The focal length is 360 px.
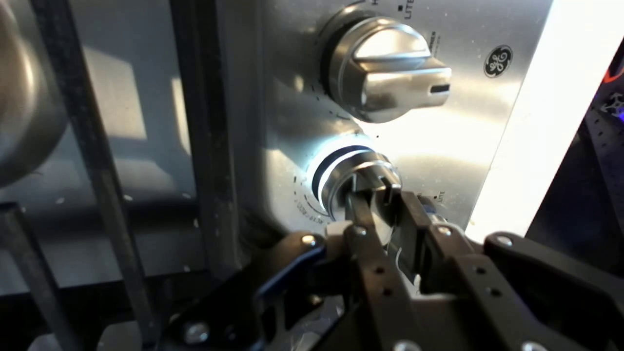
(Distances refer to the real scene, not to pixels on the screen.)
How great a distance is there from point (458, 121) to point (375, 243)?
0.11 m

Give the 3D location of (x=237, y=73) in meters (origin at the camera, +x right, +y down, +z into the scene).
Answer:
(-0.034, -0.045, 0.155)

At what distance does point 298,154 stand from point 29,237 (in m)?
0.12

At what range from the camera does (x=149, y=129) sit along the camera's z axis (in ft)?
0.66

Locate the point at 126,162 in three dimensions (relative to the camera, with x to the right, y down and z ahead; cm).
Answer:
(-11.0, -0.9, 21.0)

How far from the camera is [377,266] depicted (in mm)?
99

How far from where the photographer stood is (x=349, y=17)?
15.2cm

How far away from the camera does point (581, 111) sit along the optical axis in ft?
0.77

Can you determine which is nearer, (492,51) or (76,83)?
(76,83)

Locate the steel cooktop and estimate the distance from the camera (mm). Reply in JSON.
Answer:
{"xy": [292, 114], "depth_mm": 170}

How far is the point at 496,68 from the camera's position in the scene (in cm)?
18.7

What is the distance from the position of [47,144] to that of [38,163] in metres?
0.02

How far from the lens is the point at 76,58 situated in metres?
0.11

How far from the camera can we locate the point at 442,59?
0.575 ft

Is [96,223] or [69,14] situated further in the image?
[96,223]

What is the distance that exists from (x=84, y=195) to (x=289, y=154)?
0.426 ft

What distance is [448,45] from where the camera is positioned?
17.2 centimetres

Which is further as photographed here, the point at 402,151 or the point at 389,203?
the point at 402,151
